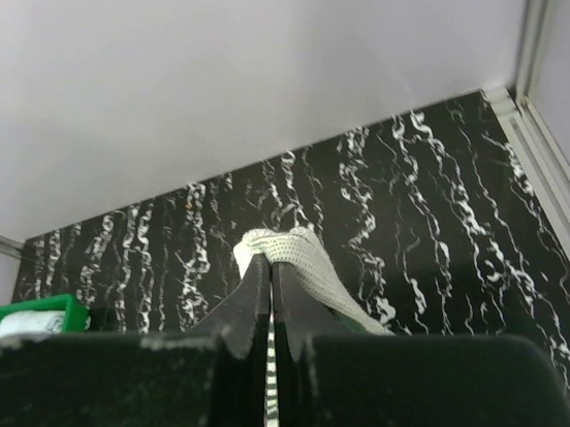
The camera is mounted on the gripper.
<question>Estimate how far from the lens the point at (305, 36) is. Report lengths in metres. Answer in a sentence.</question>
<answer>The distance between the lens and the point at (305, 36) is 0.595 m.</answer>
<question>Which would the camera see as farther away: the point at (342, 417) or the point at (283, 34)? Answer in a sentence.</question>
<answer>Between the point at (342, 417) and the point at (283, 34), the greater distance from the camera belongs to the point at (283, 34).</answer>
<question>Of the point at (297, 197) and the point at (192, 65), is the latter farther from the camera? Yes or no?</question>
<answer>No</answer>
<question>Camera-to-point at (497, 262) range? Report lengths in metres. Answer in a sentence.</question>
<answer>Measured from the camera, the point at (497, 262) is 0.591 m away.</answer>
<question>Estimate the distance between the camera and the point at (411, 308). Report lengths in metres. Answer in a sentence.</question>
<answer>The camera is separated from the point at (411, 308) by 0.605 m.</answer>
